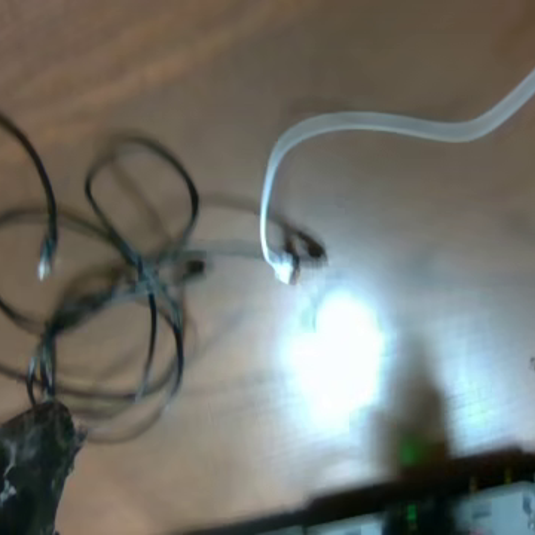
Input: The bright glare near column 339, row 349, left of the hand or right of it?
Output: Right
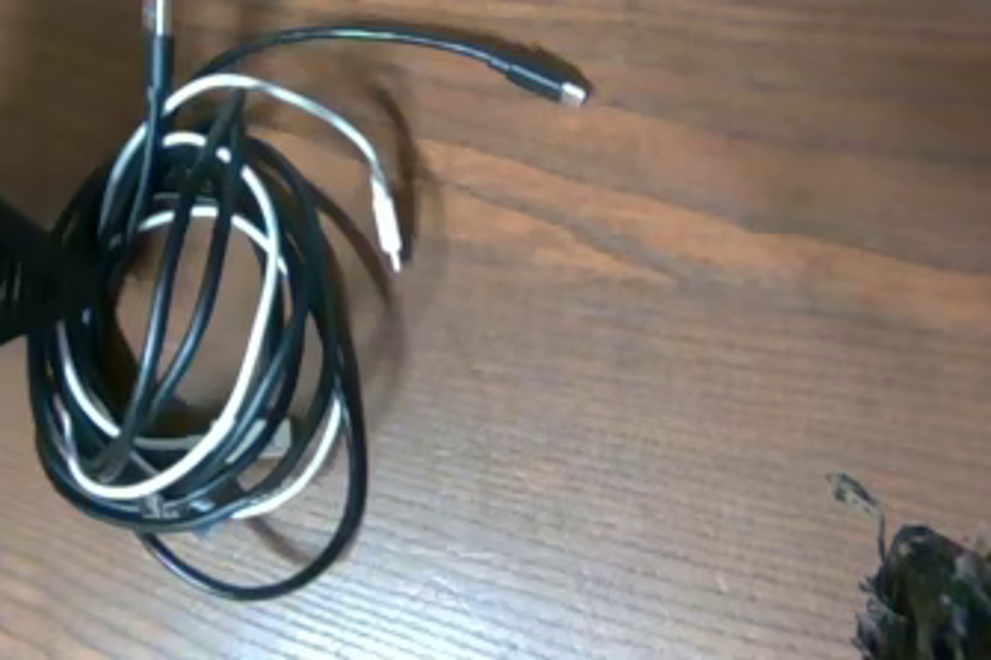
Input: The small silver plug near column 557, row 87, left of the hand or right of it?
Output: Right
